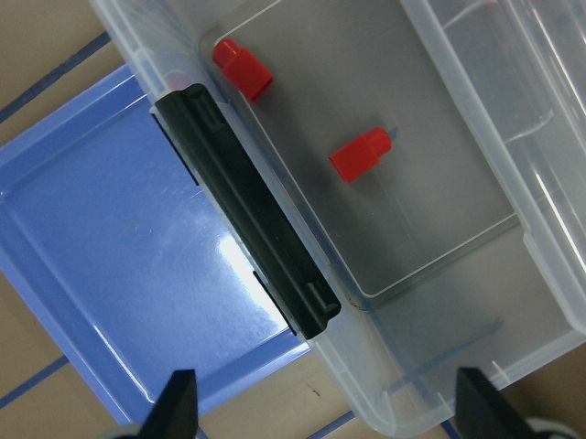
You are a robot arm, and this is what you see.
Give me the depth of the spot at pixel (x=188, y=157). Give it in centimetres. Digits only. 27.2
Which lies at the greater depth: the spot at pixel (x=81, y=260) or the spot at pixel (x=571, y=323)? spot at pixel (x=81, y=260)
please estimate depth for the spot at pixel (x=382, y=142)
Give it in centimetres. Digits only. 40.2
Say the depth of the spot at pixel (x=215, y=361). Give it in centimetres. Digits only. 46.6
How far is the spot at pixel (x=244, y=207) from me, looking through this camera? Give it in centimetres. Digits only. 26.8
